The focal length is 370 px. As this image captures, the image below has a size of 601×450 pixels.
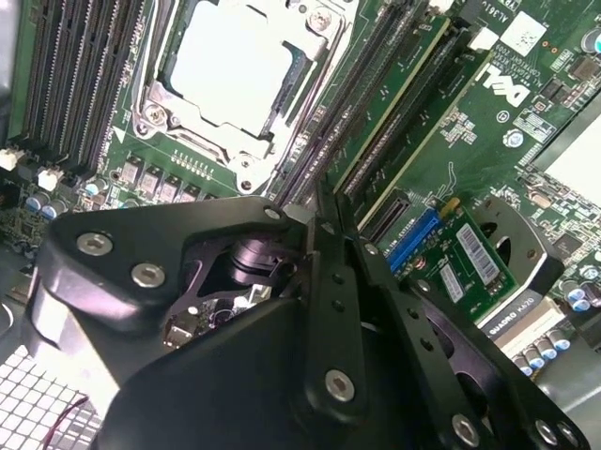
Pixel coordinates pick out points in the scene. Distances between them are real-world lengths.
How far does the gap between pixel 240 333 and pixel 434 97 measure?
0.12 metres

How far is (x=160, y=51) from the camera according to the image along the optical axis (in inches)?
6.12

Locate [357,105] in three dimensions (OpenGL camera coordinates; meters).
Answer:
(0.025, 0.051, -0.161)

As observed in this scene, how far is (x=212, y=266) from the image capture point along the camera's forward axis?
0.11m

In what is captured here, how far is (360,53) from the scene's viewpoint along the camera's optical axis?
0.495 feet

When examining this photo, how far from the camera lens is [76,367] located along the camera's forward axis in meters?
0.07

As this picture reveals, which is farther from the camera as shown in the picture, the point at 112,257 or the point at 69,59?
the point at 69,59

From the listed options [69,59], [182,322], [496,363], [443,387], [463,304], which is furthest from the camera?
[182,322]

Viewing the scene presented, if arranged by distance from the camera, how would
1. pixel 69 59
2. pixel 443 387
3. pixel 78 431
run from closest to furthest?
pixel 443 387
pixel 69 59
pixel 78 431

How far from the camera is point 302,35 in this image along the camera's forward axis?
14.6 centimetres

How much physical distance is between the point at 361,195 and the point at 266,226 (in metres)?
0.08

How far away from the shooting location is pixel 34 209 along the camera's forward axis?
0.21 metres

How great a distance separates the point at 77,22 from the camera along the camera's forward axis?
15.5 cm

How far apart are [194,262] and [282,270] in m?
0.03

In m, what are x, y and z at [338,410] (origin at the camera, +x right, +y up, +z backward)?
(0.006, -0.031, -0.061)

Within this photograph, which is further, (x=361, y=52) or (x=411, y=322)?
(x=361, y=52)

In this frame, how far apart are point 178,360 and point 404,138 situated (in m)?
0.13

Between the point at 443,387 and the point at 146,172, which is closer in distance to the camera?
the point at 443,387

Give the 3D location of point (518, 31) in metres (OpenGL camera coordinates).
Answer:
(0.085, 0.074, -0.143)

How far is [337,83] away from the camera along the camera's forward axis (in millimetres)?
157

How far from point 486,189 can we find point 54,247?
17.3cm

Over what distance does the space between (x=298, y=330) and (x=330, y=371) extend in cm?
1.4

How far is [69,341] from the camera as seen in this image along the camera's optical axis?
2.76 inches
